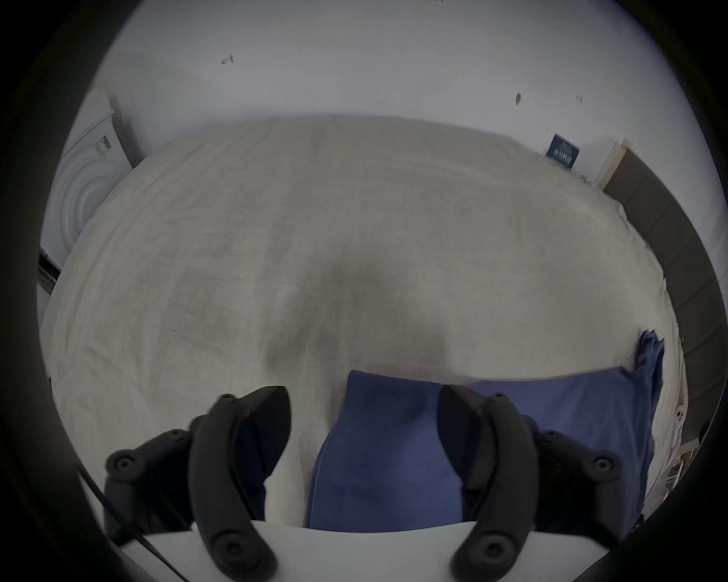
In camera coordinates, the surface at (220, 368) has a depth of 137 mm.
In terms of distance to the camera, between the surface at (544, 357) and the surface at (523, 429) the larger belongs to the surface at (544, 357).
The surface at (457, 118) is at a depth of 519 mm.
The estimated depth of the surface at (226, 352) from the camera is 143 mm.
The camera's distance to the surface at (502, 277) comes out to 195 mm.
The estimated depth of the surface at (444, 465) from the camera is 114 mm.
The surface at (502, 277) lies at a distance from the surface at (544, 357) of about 94 mm.
